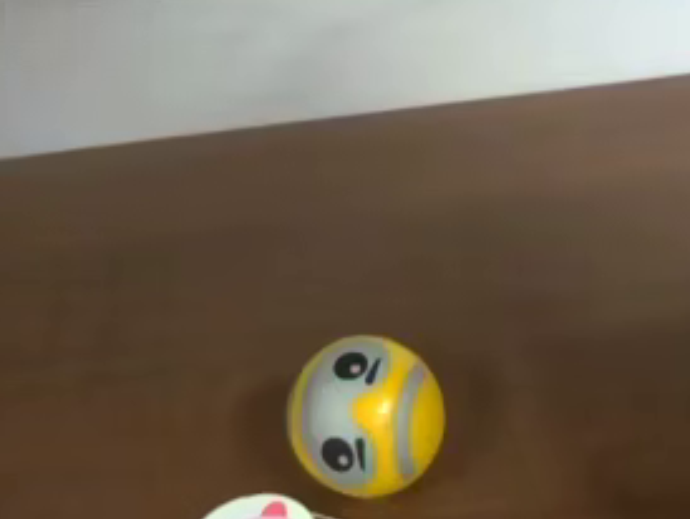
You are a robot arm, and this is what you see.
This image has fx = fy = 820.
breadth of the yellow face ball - 0.057 m
